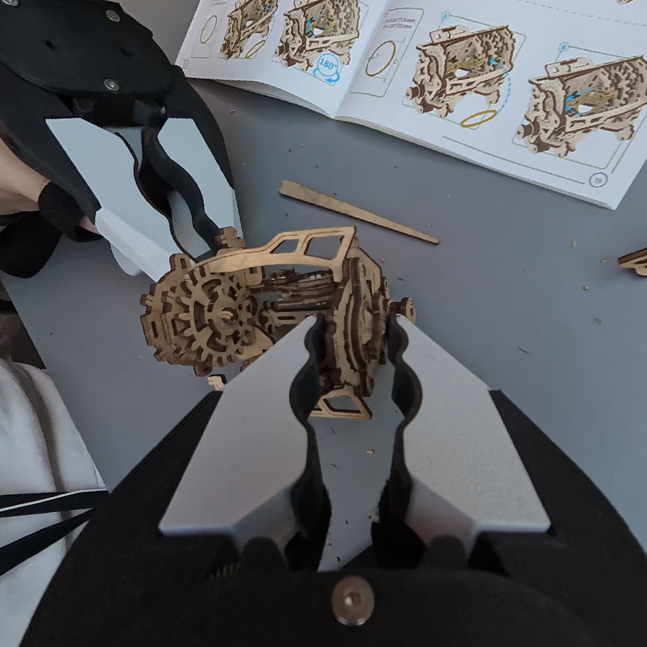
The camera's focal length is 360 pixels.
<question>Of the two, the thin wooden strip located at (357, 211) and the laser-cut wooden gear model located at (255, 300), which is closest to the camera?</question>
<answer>The laser-cut wooden gear model is the nearer one.</answer>
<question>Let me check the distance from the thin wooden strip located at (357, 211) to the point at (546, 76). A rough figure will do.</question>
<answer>4 inches or so.</answer>
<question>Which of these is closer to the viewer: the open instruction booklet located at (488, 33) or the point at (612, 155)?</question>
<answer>The point at (612, 155).</answer>
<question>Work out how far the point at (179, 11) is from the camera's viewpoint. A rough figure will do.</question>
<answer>The depth is 12 inches.</answer>
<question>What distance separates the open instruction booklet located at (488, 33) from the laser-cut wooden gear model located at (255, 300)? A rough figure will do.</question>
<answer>Roughly 7 inches.</answer>
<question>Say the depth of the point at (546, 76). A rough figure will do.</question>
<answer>Depth: 6 inches.</answer>
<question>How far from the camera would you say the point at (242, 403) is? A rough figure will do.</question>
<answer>4 inches, roughly.</answer>
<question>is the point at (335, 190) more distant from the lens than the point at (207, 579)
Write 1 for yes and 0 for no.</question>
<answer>1</answer>
